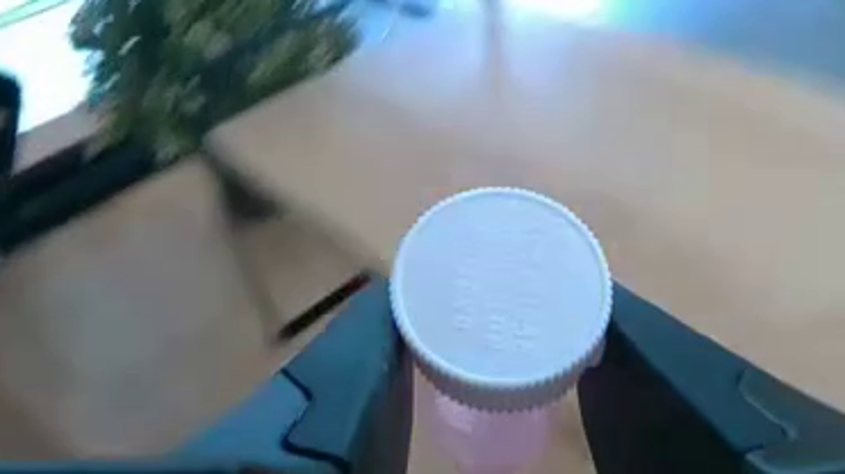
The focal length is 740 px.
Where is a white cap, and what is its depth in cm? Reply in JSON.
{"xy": [499, 276], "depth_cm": 8.4}
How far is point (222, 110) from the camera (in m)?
0.415
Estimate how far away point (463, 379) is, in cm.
7.9
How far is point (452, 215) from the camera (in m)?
0.089
